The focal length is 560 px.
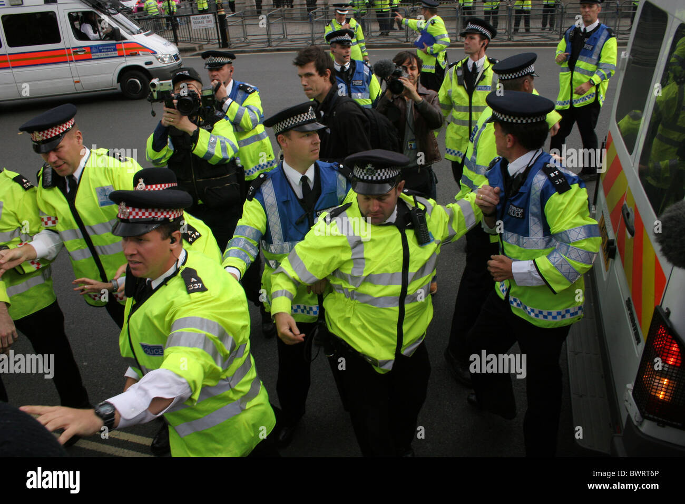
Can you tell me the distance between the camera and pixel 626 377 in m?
2.59

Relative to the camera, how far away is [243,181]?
4906mm

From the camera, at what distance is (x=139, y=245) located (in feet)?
7.73

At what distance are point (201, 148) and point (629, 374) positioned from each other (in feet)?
10.1

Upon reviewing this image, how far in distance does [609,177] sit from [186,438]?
301 centimetres

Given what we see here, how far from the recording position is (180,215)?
2.52m

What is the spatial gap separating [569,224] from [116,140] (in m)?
9.26

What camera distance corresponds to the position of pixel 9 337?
3.13 meters

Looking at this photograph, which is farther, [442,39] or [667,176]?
[442,39]

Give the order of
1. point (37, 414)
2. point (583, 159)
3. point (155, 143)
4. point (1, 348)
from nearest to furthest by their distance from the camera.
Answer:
1. point (37, 414)
2. point (1, 348)
3. point (155, 143)
4. point (583, 159)

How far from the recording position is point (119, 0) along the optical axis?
523 inches

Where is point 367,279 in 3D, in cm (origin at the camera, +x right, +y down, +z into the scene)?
(12, 13, 269)

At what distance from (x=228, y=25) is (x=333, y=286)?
17517 millimetres

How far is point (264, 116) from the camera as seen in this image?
10.7 meters

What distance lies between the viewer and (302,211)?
10.9ft

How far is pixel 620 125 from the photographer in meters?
3.65

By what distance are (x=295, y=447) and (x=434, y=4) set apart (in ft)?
25.3

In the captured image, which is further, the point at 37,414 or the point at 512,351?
the point at 512,351

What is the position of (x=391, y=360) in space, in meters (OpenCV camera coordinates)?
(0.24, 0.54, 2.78)

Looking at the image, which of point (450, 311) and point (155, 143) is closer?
point (155, 143)

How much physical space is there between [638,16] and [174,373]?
3724mm

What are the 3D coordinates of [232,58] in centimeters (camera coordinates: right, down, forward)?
(-115, -202, 586)

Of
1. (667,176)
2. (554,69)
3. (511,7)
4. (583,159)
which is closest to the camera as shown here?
(667,176)
